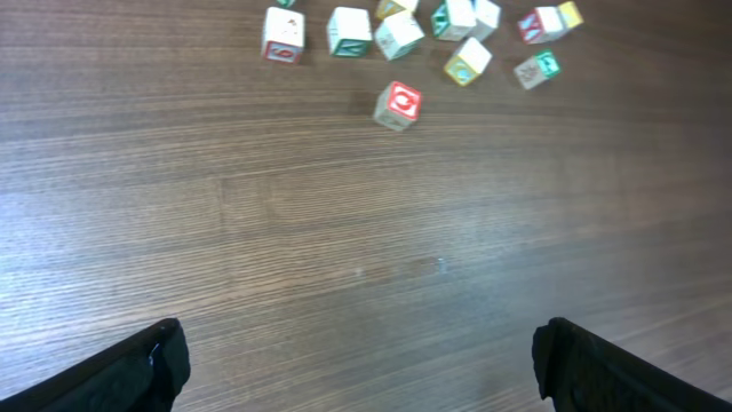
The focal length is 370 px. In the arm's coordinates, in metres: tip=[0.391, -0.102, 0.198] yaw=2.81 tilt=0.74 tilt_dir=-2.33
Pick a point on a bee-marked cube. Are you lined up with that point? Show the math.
Bee-marked cube: pixel (400, 98)
Where the gripper would land if it went straight down: (268, 301)
Offset right in the picture ≈ 0.099 m
Offset up in the picture ≈ 0.176 m
Picture right, in the arm's axes = (cos(yaw), sin(yaw)) = (cos(2.81), sin(2.81)) = (-0.946, 0.326)
Picture up, in the arm's axes = (-sin(yaw), cos(yaw)) = (-0.326, -0.946)
Move = offset right * picture right + offset up * picture up = 0.099 * (-0.946, 0.326) + 0.176 * (-0.326, -0.946) = (-0.151, -0.134) m
Goal = tip + move = (0.391, -0.102) + (-0.151, -0.134) = (0.240, -0.236) m
Length of the move = sqrt((-0.151)^2 + (-0.134)^2) = 0.202 m
Lined up (within 0.02 m)? 0.202 >= 0.02, so no
